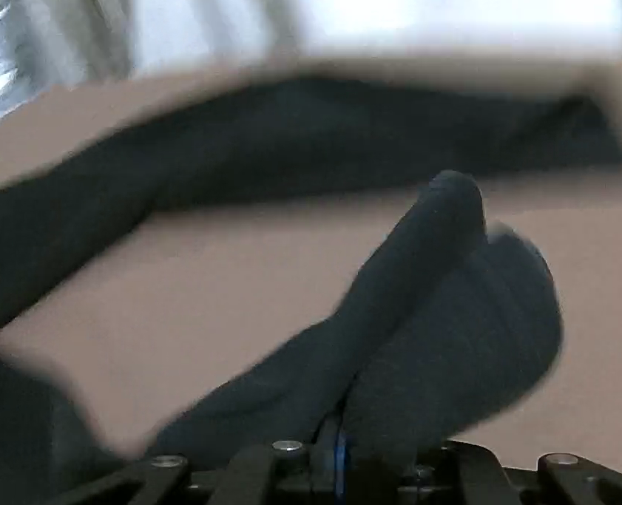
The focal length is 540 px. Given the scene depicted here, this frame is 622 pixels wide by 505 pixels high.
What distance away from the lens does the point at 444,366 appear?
0.099m

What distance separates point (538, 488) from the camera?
81mm

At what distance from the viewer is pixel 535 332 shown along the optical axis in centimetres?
9.7

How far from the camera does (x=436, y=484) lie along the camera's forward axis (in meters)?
0.089

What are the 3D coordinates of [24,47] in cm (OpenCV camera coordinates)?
(-59.7, -43.1, 98.5)

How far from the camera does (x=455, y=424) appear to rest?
0.097 metres

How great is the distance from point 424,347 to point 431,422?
14 millimetres

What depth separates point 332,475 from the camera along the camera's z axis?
0.300 ft

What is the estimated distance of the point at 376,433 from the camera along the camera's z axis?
0.326ft

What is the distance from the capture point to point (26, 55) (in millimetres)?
994

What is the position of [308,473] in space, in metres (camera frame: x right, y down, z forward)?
(-0.001, 0.039, 0.093)

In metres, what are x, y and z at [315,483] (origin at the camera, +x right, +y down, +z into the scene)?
(0.000, 0.039, 0.089)

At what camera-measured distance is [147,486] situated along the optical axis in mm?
80
